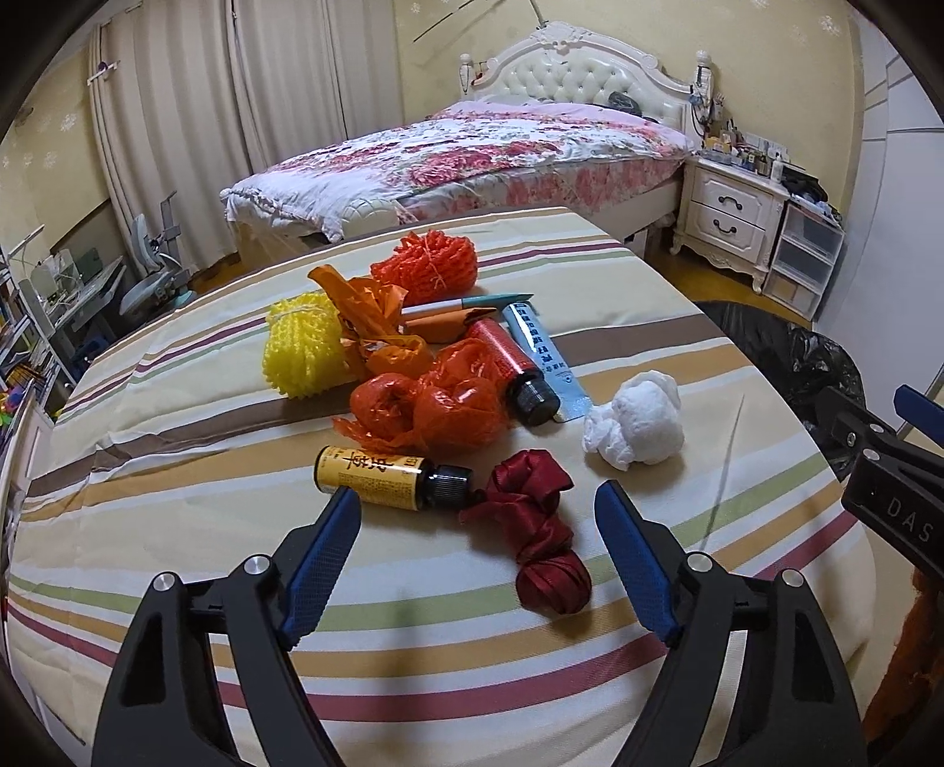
To get the white crumpled tissue wad at (638,428) over to the yellow-labelled small bottle at (378,475), would it have to go right or left in the image?

left

Which horizontal direction does the blue tube at (540,348) take toward the yellow-labelled small bottle at (378,475) in this image, right or left?

left

In the image, does the blue tube at (540,348) appear up or down from the yellow-labelled small bottle at (378,475)?

up

Is the yellow-labelled small bottle at (378,475) narrow enough for the fingers, given they open to 0.38 in?

no

Which way, closer to the camera or farther from it, must the blue tube at (540,348) be carried to arrive at the white crumpled tissue wad at (638,428)?

closer

